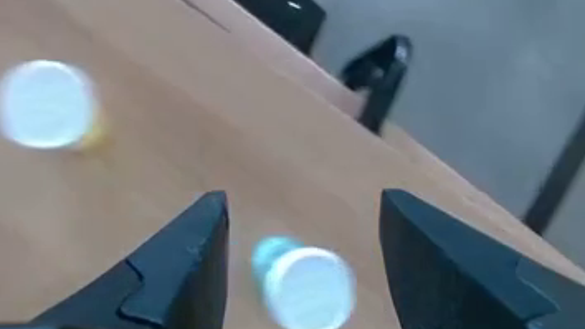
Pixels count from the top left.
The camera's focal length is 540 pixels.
approach-axis distance from the gripper tips to the pale green bottle @ (304, 288):
4.1 cm
